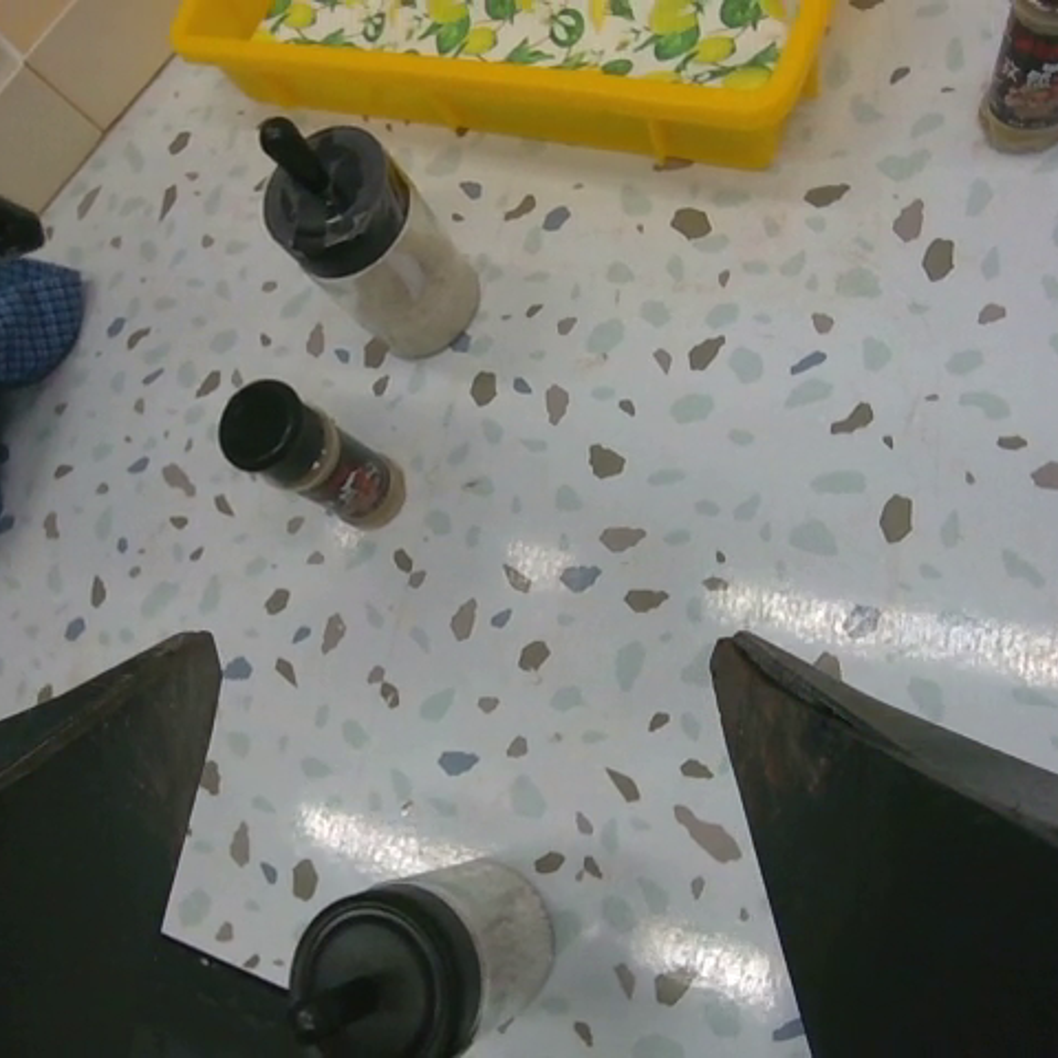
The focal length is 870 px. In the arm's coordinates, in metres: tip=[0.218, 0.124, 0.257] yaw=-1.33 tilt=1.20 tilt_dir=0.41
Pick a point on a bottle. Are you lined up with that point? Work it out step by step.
Bottle: at (347, 210)
Going straight down, the gripper lands at: (690, 741)
Offset right in the picture: about -0.110 m
Offset up in the picture: about 0.212 m
Picture right, in the arm's axes = (cos(yaw), sin(yaw)) = (cos(-1.33), sin(-1.33)) = (0.238, -0.971)
Picture up, in the arm's axes = (-sin(yaw), cos(yaw)) = (0.971, 0.238)
Move = offset right * picture right + offset up * picture up = -0.110 * (0.238, -0.971) + 0.212 * (0.971, 0.238) = (0.180, 0.157) m
Goal = tip + move = (0.218, 0.124) + (0.180, 0.157) = (0.398, 0.281) m
Distance to move = sqrt(0.180^2 + 0.157^2) = 0.239 m
Lined up (within 0.02 m)? 0.239 >= 0.02, so no
